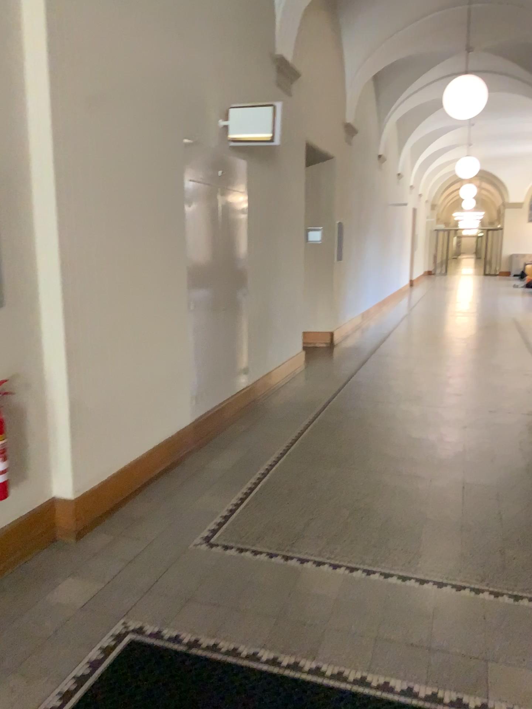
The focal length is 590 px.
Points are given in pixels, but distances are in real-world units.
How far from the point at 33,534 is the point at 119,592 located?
2.00ft

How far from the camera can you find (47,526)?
3006 millimetres

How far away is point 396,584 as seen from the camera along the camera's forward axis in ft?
8.71

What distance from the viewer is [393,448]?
4422 mm

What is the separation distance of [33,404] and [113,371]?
0.61 meters

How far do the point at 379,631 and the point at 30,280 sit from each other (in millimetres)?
2142

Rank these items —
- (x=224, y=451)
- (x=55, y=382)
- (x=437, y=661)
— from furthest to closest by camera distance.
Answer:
(x=224, y=451)
(x=55, y=382)
(x=437, y=661)

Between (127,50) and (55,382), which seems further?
(127,50)

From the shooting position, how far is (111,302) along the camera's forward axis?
3320mm

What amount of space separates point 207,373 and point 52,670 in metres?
2.69

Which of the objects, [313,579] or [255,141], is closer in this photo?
[313,579]

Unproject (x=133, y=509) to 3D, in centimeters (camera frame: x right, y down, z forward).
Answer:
(-76, 94, 340)

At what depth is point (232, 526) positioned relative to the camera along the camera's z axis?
320cm

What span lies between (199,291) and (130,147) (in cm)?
124

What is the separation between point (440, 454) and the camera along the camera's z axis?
4305 millimetres

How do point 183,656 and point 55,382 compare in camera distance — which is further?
point 55,382

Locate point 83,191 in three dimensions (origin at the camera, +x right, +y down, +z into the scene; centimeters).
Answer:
(-93, -80, 304)

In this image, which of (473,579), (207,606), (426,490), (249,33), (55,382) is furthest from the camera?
(249,33)

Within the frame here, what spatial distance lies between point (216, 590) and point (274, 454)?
5.75ft

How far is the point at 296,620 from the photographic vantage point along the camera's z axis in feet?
7.84

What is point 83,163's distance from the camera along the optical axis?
3025mm

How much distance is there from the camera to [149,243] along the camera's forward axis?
144 inches

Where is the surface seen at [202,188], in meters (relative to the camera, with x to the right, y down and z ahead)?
(-0.46, -1.15, 4.32)
